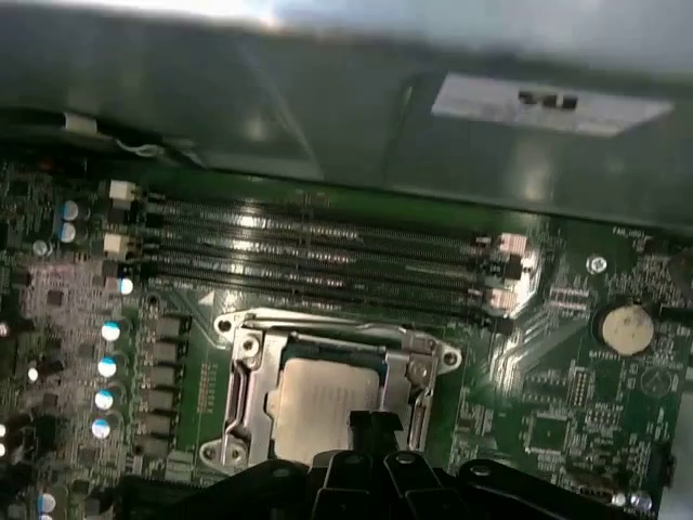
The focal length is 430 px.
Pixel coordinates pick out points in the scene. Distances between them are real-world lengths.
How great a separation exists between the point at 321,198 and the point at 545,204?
8.5 cm

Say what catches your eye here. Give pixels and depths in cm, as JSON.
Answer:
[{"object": "cpu", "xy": [319, 406], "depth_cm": 17.3}, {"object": "motherboard", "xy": [563, 402], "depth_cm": 17.7}]

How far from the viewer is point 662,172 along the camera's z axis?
0.090 metres

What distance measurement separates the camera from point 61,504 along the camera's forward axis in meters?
0.185

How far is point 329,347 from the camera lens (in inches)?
6.94

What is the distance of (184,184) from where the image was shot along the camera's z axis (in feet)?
0.582

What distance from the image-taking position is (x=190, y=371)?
7.19 inches

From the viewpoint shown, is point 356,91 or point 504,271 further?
point 504,271

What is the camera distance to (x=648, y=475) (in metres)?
0.178

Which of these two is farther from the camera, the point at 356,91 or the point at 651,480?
the point at 651,480

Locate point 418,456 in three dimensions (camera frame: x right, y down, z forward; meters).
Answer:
(0.020, 0.051, 0.115)

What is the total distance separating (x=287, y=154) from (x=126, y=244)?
7.9 cm

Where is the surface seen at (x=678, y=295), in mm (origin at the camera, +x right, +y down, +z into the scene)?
(136, 12, 172)

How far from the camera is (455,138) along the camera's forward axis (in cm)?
8.7

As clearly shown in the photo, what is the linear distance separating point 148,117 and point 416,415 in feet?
0.468

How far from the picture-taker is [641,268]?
0.173 m

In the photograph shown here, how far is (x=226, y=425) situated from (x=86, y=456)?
0.067 metres

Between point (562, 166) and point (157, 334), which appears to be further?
point (157, 334)
